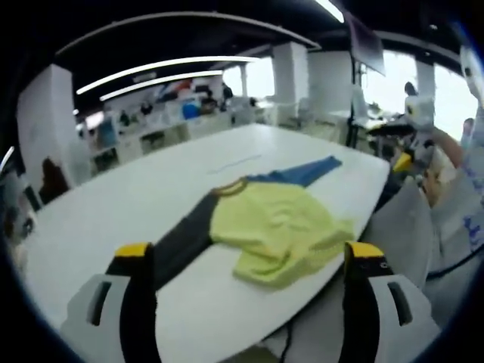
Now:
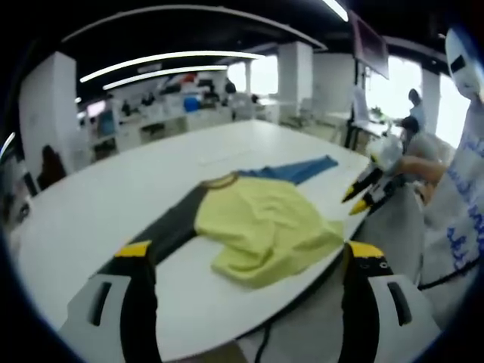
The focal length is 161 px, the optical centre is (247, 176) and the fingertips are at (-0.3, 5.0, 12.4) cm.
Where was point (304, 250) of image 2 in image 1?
[319, 250]
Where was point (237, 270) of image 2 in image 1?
[258, 273]
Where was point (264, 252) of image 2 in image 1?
[282, 255]
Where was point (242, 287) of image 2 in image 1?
[263, 290]
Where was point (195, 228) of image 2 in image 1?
[211, 236]
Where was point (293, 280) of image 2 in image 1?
[312, 278]
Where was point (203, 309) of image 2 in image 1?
[228, 314]
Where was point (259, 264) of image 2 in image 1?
[278, 266]
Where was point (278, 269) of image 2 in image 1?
[297, 270]
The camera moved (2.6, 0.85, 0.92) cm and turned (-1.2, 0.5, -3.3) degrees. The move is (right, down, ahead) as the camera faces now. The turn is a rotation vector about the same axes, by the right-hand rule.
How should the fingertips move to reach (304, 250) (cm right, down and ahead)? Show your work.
In image 1: (319, 250)
Lens distortion: too large to triangulate
Estimated depth ≈ 28.9 cm
Right of the camera ≈ 11.5 cm
Down from the camera ≈ 15.0 cm
From the fingertips = (right, down, depth) − fingertips = (11.5, 15.0, 28.9) − (-0.3, 5.0, 12.4) = (11.8, 10.0, 16.5) cm
Between the fingers? no
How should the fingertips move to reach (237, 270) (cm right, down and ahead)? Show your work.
In image 1: (258, 273)
Lens distortion: too large to triangulate
Estimated depth ≈ 25.7 cm
Right of the camera ≈ -1.9 cm
Down from the camera ≈ 16.9 cm
From the fingertips = (right, down, depth) − fingertips = (-1.9, 16.9, 25.7) − (-0.3, 5.0, 12.4) = (-1.6, 11.9, 13.3) cm
Between the fingers? no
